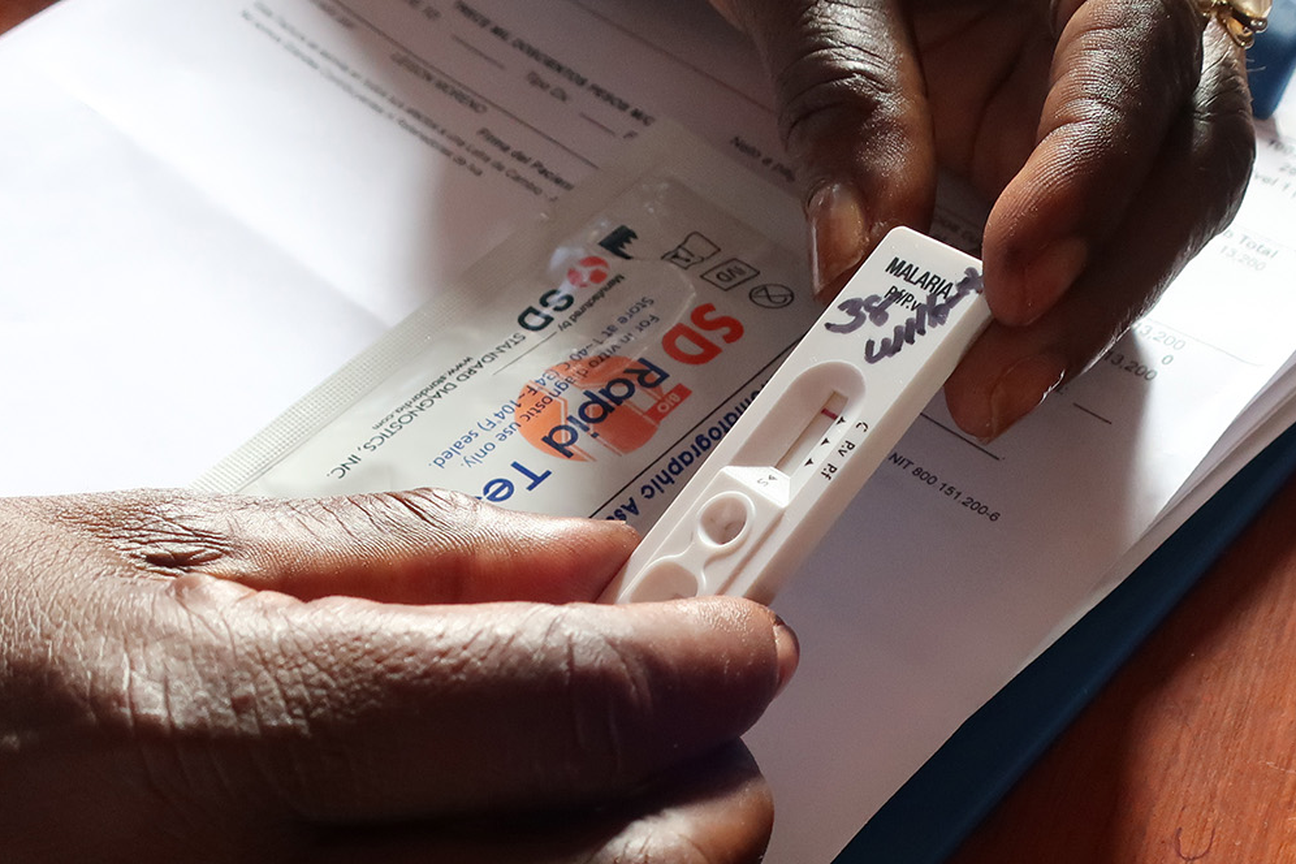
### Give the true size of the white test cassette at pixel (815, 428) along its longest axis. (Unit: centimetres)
6.4 centimetres

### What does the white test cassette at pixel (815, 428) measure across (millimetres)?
19 millimetres

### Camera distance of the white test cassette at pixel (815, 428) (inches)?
8.9 inches

